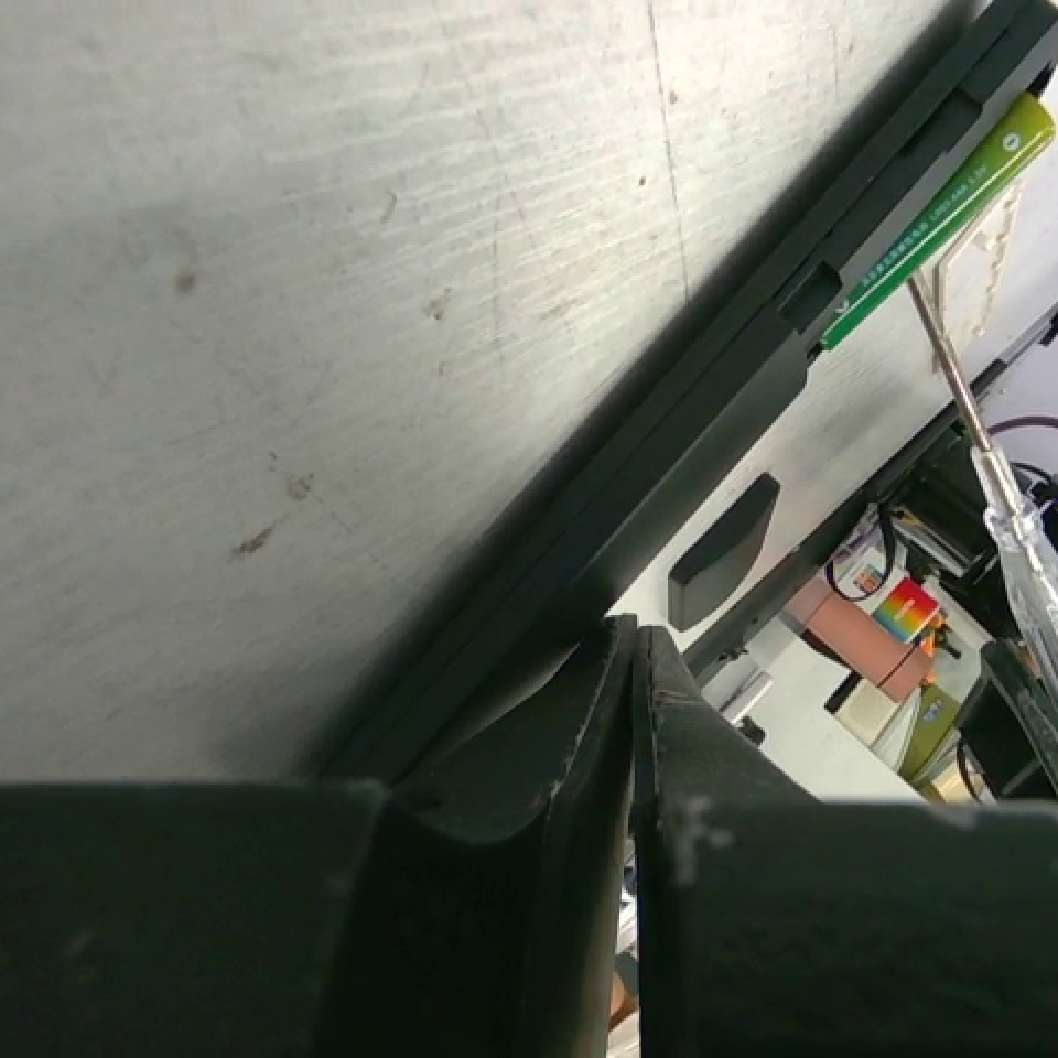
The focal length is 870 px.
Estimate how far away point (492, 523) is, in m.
0.110
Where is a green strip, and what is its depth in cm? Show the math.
Location: (1026, 131)
Edges: (825, 330), (1045, 110)
Span in the image = √((1045 − 825)² + (330 − 110)²) = 311 px
True span ≈ 4.4 cm
Depth = focal length × true span ÷ span in the image = 870 × 4.4 ÷ 311 = 12.3 cm
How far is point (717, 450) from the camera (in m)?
0.130
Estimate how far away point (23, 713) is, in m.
0.066
